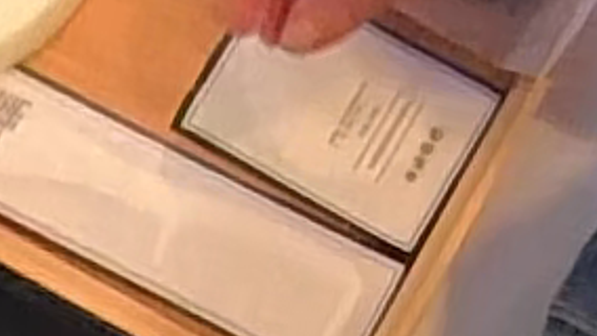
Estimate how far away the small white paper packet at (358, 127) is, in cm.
49.5
